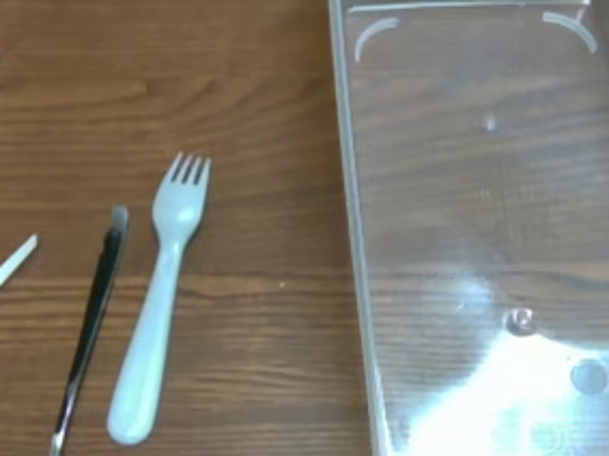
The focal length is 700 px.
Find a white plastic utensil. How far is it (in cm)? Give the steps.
Pixel: (177, 207)
Opposite edges: (127, 444), (189, 156)
Size in the image = sqrt((189 - 127)**2 + (444 - 156)**2) = 295 px
Actual size ~ 15.6 cm
Depth = focal length * actual size / size in the image = 700 * 15.6 / 295 = 37.0 cm
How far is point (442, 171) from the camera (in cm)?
38.7
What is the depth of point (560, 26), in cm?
42.4
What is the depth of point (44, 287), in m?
0.35
